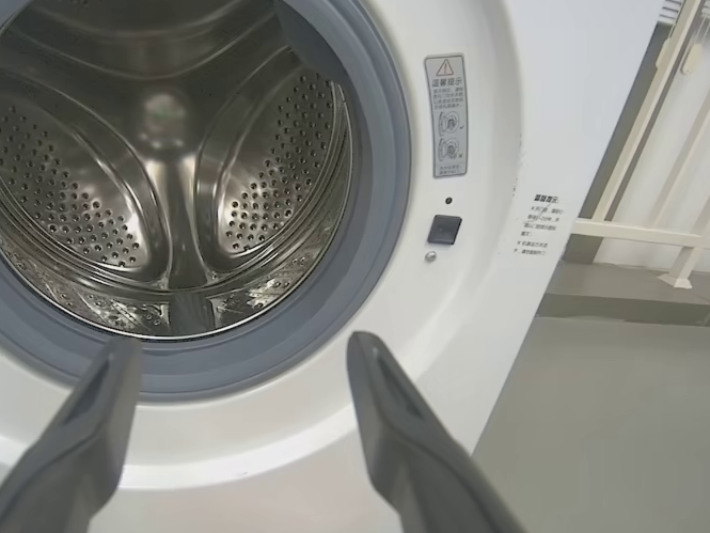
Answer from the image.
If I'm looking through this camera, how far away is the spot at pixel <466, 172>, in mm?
The camera is 434 millimetres from the spot at pixel <466, 172>.
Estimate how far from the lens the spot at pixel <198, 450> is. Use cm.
Around 47.7 centimetres.
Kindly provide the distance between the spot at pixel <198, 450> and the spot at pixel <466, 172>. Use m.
0.343 metres
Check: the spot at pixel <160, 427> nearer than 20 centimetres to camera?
No
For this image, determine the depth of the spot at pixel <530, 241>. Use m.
0.451 metres or so.
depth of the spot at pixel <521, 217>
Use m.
About 0.440 metres from the camera.
